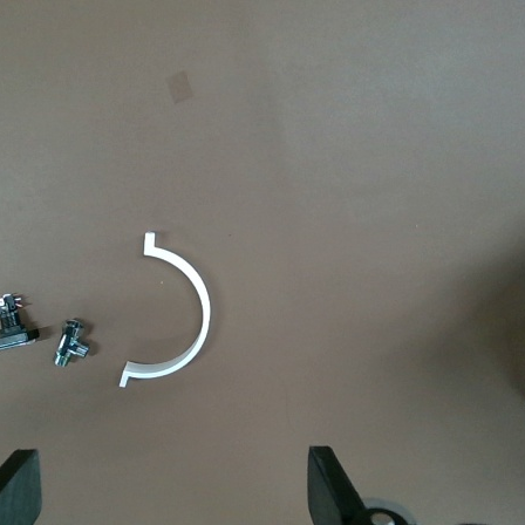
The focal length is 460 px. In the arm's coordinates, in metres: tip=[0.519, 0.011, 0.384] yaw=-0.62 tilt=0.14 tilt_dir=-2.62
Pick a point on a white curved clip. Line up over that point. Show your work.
White curved clip: at (135, 369)
Spot straight below the gripper: (215, 268)
Offset right in the image: about -0.100 m
Offset up in the image: about -0.123 m
Image right, in the arm's axes = (cos(yaw), sin(yaw)) = (cos(-0.62), sin(-0.62)) = (0.814, -0.581)
Image up, in the arm's axes = (-sin(yaw), cos(yaw)) = (0.581, 0.814)
Move = offset right * image right + offset up * image up = -0.100 * (0.814, -0.581) + (-0.123) * (0.581, 0.814) = (-0.153, -0.042) m
Goal = tip + move = (0.519, 0.011) + (-0.153, -0.042) = (0.366, -0.031) m
Length of the move = sqrt((-0.153)^2 + (-0.042)^2) = 0.159 m
Lined up before moving (within 0.02 m)? 0.159 >= 0.02, so no
